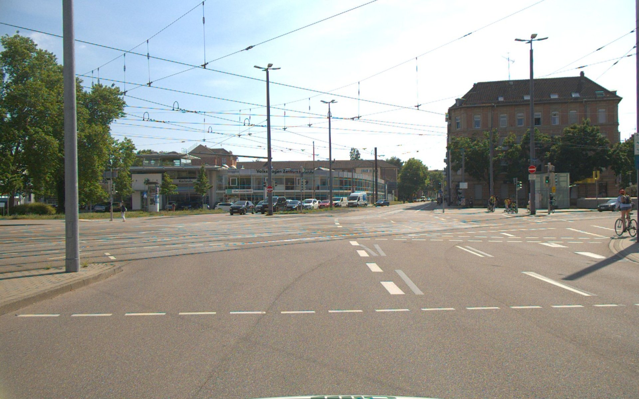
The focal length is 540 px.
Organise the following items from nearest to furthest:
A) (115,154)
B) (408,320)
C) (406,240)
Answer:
1. (408,320)
2. (406,240)
3. (115,154)

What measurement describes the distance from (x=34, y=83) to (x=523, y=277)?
60446mm

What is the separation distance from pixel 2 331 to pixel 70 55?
5968mm

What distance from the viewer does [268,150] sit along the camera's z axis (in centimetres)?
5215

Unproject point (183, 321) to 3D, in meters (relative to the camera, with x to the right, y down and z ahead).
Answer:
(-1.83, 1.54, 6.97)

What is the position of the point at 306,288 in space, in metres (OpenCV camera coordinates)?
(-0.33, 1.59, 9.76)

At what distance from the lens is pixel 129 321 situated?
6.97 m

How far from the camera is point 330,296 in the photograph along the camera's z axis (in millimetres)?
8978

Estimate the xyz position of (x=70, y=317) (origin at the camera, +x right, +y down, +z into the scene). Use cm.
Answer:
(-340, 155, 718)

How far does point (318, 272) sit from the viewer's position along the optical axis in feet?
39.4

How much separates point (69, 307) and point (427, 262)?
8.65 metres

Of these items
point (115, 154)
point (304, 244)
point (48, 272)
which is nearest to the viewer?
point (48, 272)

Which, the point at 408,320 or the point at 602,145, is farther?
the point at 602,145

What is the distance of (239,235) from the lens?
75.6 feet

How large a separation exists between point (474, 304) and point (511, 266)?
523 cm

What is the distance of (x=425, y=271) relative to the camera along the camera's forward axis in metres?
12.1

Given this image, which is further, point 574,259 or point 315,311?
point 574,259

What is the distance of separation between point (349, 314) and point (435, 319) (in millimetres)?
1202

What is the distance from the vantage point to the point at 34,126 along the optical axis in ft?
211

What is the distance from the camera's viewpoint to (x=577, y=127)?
74.7 metres

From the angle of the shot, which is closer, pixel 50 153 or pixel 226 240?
pixel 226 240

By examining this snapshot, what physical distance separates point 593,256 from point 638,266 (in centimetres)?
202

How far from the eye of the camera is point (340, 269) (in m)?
12.3
